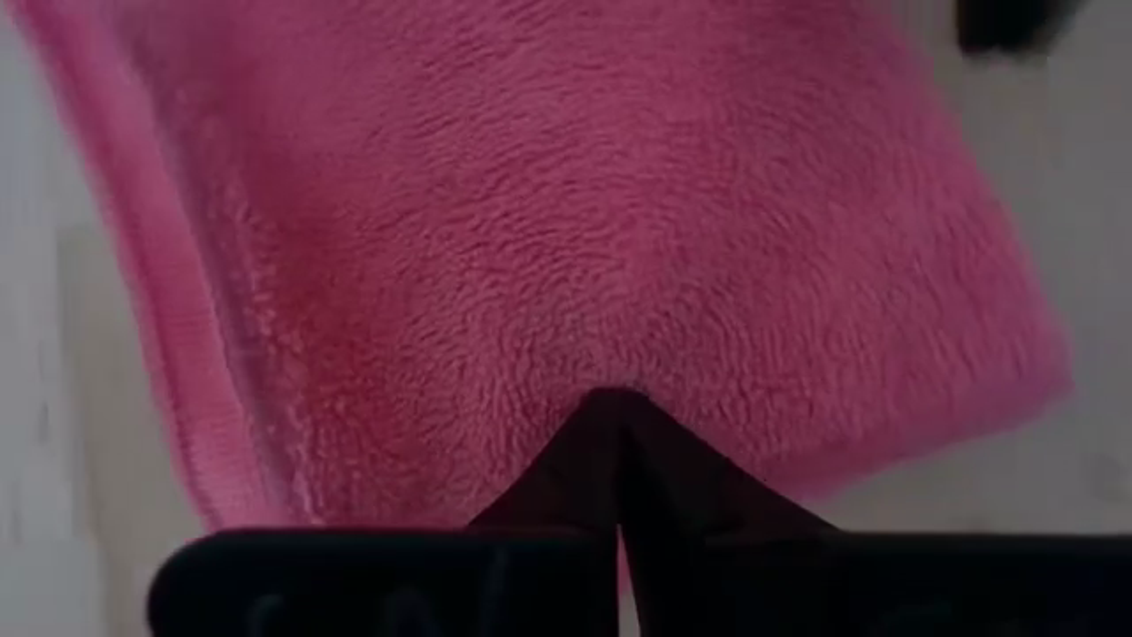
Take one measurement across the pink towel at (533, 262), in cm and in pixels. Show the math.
Real size ≈ 18.9 cm
Opposite edges: (122, 262), (1023, 262)
Size in the image = 1023 - 122 = 901 px
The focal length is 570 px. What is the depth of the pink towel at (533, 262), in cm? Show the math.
Depth = focal length × real size / size in the image = 570 × 18.9 / 901 = 12.0 cm
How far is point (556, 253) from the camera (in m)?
0.115
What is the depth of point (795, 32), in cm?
11.2
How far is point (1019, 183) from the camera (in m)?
0.111
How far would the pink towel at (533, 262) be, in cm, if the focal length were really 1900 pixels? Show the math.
Depth = focal length × real size / size in the image = 1900 × 18.9 / 901 = 39.9 cm
